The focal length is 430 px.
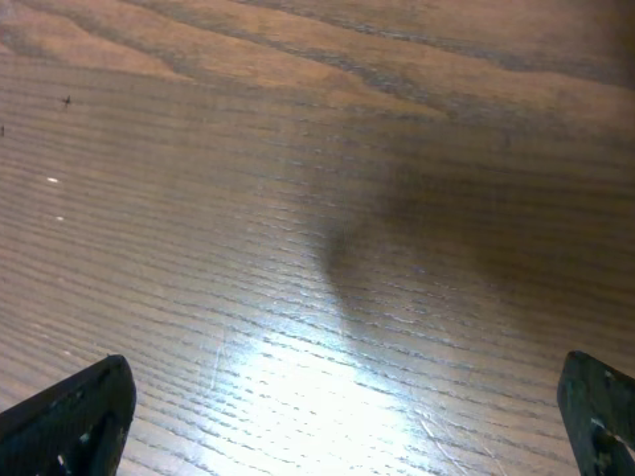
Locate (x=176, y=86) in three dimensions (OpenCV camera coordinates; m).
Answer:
(-0.058, -0.063, 0.180)

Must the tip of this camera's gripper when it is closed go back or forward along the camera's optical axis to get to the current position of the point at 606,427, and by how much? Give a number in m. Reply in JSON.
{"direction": "back", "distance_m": 0.018}

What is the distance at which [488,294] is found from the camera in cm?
14.2

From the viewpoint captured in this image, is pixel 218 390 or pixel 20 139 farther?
pixel 20 139

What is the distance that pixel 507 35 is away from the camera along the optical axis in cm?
14.3

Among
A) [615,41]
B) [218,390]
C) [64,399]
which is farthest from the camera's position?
[218,390]

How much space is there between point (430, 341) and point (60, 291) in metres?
0.159

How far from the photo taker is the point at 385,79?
155 millimetres

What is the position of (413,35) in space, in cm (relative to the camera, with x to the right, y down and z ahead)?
(3.5, -7.3, 15.2)

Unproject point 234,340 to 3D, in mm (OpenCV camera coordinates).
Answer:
(-32, 40, 168)

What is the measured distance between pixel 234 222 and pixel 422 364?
88 mm

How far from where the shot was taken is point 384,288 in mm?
152

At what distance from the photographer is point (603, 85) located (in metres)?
0.134

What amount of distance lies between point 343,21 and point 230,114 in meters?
0.056

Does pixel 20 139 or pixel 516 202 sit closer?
pixel 516 202

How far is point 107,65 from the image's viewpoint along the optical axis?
19.0 cm

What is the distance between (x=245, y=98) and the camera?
0.171m

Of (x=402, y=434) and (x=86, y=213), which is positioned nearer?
(x=402, y=434)

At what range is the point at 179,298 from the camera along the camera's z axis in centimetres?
17.6

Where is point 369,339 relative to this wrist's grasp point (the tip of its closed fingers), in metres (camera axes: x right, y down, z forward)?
(0.014, 0.002, 0.058)

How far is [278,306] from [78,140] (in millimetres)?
117

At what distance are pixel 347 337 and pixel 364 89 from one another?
9.1 cm

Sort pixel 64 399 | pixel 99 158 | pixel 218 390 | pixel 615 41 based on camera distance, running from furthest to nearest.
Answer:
pixel 99 158 > pixel 218 390 > pixel 615 41 > pixel 64 399

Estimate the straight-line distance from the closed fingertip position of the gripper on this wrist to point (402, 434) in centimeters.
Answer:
6.8

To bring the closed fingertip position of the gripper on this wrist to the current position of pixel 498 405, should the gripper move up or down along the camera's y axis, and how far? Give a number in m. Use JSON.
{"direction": "down", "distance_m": 0.021}

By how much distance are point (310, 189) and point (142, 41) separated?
100mm

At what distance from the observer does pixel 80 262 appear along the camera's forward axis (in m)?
0.190
